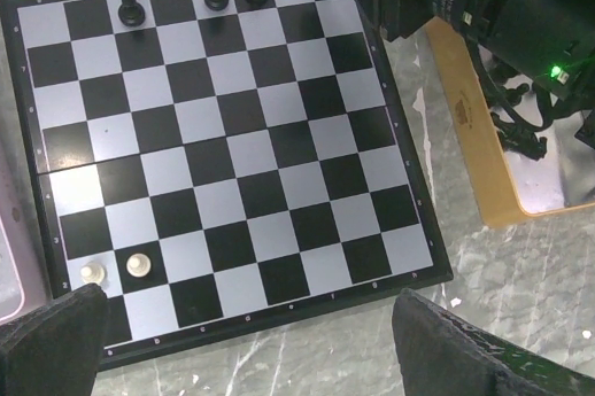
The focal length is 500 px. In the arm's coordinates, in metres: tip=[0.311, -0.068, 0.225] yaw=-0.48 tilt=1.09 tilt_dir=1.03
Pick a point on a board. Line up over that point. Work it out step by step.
Board: pixel (221, 147)
Where the gripper would land: (224, 317)
Offset right in the picture ≈ -0.006 m
Offset up in the picture ≈ 0.123 m
Picture right, in the arm's axes = (cos(yaw), sin(yaw)) = (cos(-0.48), sin(-0.48)) = (0.887, -0.462)
Picture up, in the arm's axes = (-sin(yaw), cos(yaw)) = (0.462, 0.887)
Move = offset right · picture right + offset up · picture up = -0.006 · (0.887, -0.462) + 0.123 · (0.462, 0.887) = (0.052, 0.112) m
Target = tip + move = (0.311, -0.068) + (0.052, 0.112) = (0.363, 0.044) m
Length of the move = √(0.052² + 0.112²) = 0.123 m
Lined up to begin with (within 0.02 m)? 0.123 ≥ 0.02, so no
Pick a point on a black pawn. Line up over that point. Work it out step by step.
Black pawn: pixel (129, 12)
Where the gripper would land: (224, 317)
Offset right in the picture ≈ -0.077 m
Offset up in the picture ≈ 0.220 m
Picture right, in the arm's axes = (cos(yaw), sin(yaw)) = (cos(-0.48), sin(-0.48)) = (0.887, -0.462)
Picture up, in the arm's axes = (-sin(yaw), cos(yaw)) = (0.462, 0.887)
Move = offset right · picture right + offset up · picture up = -0.077 · (0.887, -0.462) + 0.220 · (0.462, 0.887) = (0.033, 0.231) m
Target = tip + move = (0.311, -0.068) + (0.033, 0.231) = (0.344, 0.163) m
Length of the move = √(0.033² + 0.231²) = 0.233 m
Lined up to begin with (within 0.02 m)? 0.233 ≥ 0.02, so no
